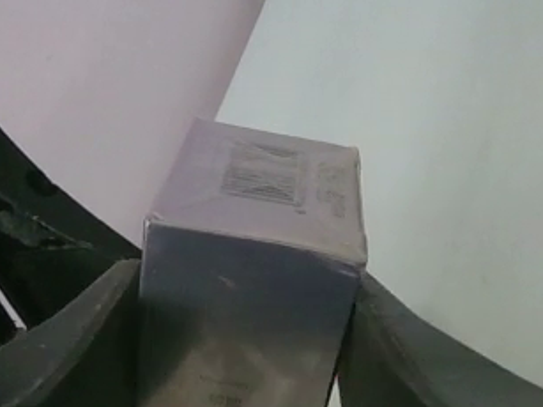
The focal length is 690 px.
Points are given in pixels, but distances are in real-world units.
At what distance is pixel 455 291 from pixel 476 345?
46 mm

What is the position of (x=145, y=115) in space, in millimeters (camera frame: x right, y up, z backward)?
(-168, 117, -917)

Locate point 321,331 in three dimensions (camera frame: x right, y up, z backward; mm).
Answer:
(8, -22, -121)

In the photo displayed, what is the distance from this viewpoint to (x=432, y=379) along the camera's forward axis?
3.27 inches

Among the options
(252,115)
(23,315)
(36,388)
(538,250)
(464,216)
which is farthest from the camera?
(252,115)

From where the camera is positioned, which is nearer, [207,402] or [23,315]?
[207,402]

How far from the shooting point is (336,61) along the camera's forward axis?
2.439 ft

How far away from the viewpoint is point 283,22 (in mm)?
900

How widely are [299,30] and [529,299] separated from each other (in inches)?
20.24

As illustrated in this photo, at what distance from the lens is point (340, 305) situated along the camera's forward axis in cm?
11.9

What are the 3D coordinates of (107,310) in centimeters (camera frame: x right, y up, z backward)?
(-2.6, -1.7, -10.9)

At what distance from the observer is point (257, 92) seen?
0.867 meters

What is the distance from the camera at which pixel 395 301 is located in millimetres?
116

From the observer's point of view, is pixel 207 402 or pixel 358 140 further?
pixel 358 140

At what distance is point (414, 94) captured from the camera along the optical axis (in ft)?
2.004

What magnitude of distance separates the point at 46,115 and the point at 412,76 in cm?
46.1

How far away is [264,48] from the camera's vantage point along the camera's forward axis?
0.909 meters

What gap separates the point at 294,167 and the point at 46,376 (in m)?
0.071

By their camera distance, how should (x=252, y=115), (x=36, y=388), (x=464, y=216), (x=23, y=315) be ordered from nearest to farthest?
1. (x=36, y=388)
2. (x=23, y=315)
3. (x=464, y=216)
4. (x=252, y=115)

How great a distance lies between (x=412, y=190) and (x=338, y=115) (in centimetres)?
16.0

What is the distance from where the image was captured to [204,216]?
0.118 m

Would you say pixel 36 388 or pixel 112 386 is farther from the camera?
pixel 112 386
